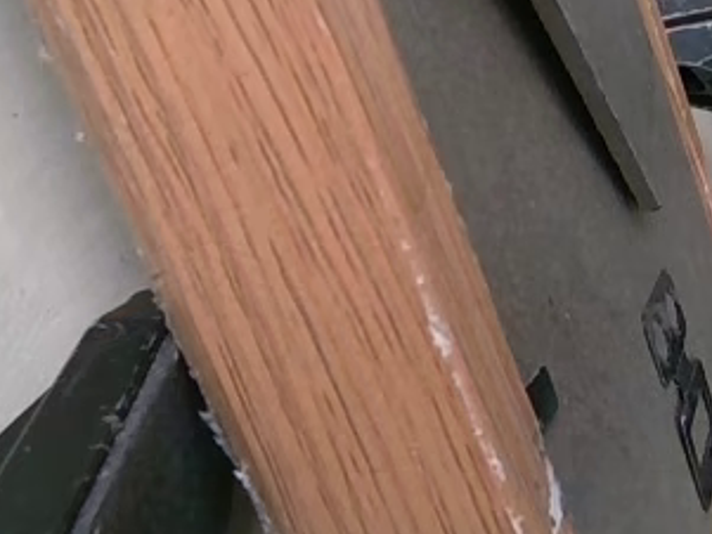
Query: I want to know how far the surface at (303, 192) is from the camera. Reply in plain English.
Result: Close to 72 mm.
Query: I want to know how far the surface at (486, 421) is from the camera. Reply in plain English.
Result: Close to 72 mm.
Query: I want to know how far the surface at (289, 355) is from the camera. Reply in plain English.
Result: Close to 75 mm.
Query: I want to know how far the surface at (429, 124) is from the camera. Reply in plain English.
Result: Close to 85 mm.
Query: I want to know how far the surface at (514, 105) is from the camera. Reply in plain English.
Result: Close to 106 mm.
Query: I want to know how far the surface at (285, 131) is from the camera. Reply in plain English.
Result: Close to 71 mm.
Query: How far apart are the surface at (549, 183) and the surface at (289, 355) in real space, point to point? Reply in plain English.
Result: ~49 mm
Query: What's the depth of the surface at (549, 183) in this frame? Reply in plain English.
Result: Its depth is about 111 mm.
